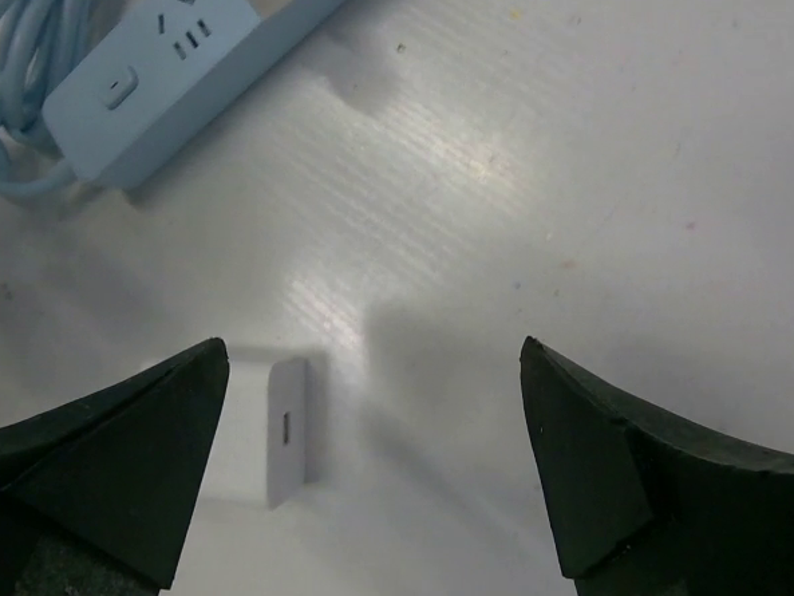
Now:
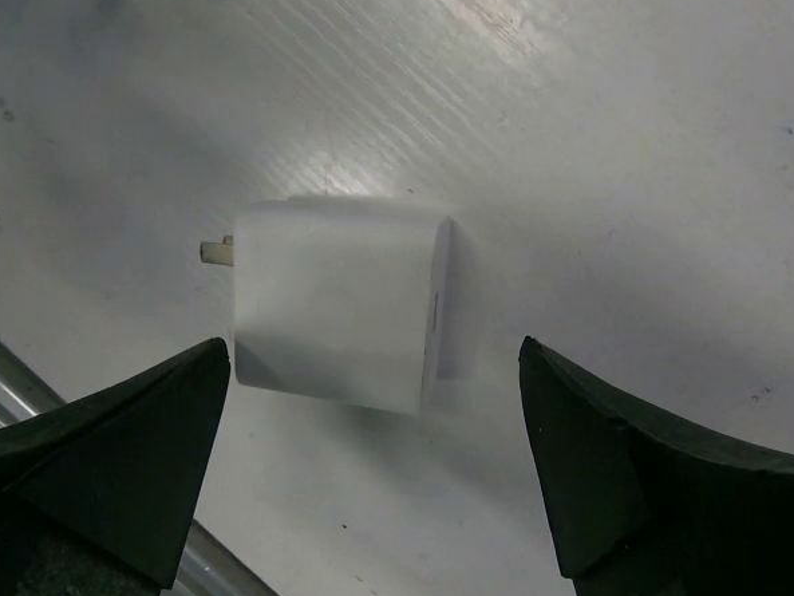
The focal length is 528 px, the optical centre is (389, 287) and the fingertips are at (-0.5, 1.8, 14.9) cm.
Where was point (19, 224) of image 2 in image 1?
[9, 375]
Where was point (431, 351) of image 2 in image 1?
[284, 460]
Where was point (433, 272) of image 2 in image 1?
[272, 398]
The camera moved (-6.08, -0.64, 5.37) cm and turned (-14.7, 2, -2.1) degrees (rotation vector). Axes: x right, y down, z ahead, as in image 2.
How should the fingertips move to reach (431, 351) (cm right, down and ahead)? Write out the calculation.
In image 1: (284, 460)
Lens distortion: small
With the camera's turn undone = (284, 460) rotated by (14.7, -2, 2.1) degrees = (266, 315)
Disparity in x = 266 − 431 = -165 px
Pixels from centre = 266 − 389 = -123 px
Depth = (focal length × move right − pixels from centre × move ahead) / disparity = (528 × (-6.08) − (-123) × 5.37) / (-165) = (-3210.24 − (-660.51)) / (-165) = -2549.73 / (-165) = 15.5 cm
Right of the camera = (x − centre x) × depth / focal length = (431 − 389) × 15.5 / 528 = 1.2 cm
Down from the camera = (y − centre y) × depth / focal length = (351 − 287) × 15.5 / 528 = 1.9 cm
From the fingertips = (right, down, depth) − fingertips = (1.2, 1.9, 15.5) − (-0.5, 1.8, 14.9) = (1.7, 0.1, 0.6) cm
Is that point where the fingertips would close? yes
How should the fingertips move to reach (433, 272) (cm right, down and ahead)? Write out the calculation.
In image 1: (272, 398)
Lens distortion: small
With the camera's turn undone = (272, 398) rotated by (14.7, -2, 2.1) degrees = (253, 257)
Disparity in x = 253 − 433 = -180 px
Pixels from centre = 253 − 389 = -136 px
Depth = (focal length × move right − pixels from centre × move ahead) / disparity = (528 × (-6.08) − (-136) × 5.37) / (-180) = (-3210.24 − (-730.32)) / (-180) = -2479.92 / (-180) = 13.8 cm
Right of the camera = (x − centre x) × depth / focal length = (433 − 389) × 13.8 / 528 = 1.2 cm
Down from the camera = (y − centre y) × depth / focal length = (272 − 287) × 13.8 / 528 = -0.4 cm
From the fingertips = (right, down, depth) − fingertips = (1.2, -0.4, 13.8) − (-0.5, 1.8, 14.9) = (1.7, -2.2, -1.1) cm
Is that point where the fingertips would close? no
